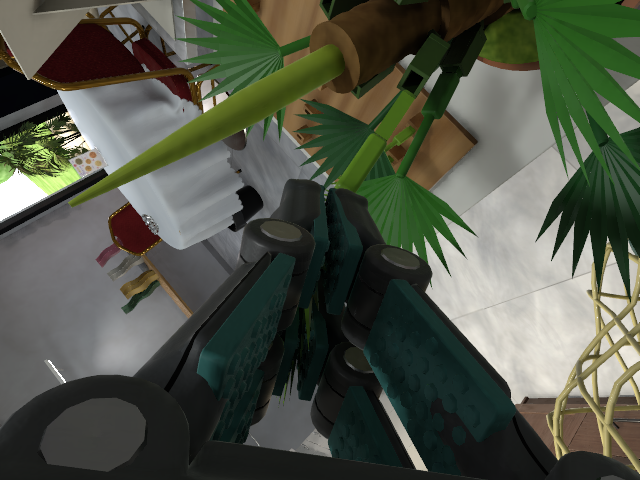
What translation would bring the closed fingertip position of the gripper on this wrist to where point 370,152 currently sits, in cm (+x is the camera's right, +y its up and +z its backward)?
(2.3, 4.4, -2.4)

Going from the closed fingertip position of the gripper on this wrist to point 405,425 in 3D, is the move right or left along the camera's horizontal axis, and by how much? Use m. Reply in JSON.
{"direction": "right", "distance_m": 0.019}

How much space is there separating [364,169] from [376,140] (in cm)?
1.4

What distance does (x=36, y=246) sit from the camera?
470.5 cm

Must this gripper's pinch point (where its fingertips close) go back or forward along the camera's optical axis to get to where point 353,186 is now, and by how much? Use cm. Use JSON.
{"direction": "forward", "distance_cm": 1.9}

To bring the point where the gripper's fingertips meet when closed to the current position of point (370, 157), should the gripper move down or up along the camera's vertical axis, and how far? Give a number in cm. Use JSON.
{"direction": "up", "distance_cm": 4.2}

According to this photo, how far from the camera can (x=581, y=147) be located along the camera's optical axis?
1.134 metres

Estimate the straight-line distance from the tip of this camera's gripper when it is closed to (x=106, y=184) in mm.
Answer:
74

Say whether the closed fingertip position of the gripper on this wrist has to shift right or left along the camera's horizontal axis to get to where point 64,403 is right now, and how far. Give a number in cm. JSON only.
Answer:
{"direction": "left", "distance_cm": 2.0}

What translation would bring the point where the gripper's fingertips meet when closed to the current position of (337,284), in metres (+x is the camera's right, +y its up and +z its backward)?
(0.008, 0.000, 0.032)

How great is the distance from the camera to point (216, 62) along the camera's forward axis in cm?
26.0

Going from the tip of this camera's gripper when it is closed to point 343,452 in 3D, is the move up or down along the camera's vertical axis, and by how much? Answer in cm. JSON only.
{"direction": "down", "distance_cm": 3.9}

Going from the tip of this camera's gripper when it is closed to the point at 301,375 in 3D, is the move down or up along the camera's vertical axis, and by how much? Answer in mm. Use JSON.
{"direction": "down", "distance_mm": 27}

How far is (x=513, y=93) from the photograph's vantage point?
1.395 ft

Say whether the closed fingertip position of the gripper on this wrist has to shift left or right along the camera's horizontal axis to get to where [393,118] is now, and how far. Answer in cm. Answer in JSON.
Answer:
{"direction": "right", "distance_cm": 3.3}

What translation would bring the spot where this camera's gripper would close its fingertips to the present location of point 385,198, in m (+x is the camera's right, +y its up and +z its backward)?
(0.044, 0.036, -0.116)

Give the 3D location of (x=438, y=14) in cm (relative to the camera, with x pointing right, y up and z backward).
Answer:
(5.9, 11.2, -19.7)

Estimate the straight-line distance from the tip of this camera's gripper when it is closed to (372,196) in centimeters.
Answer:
13.4

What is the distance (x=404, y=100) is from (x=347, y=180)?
0.150 ft
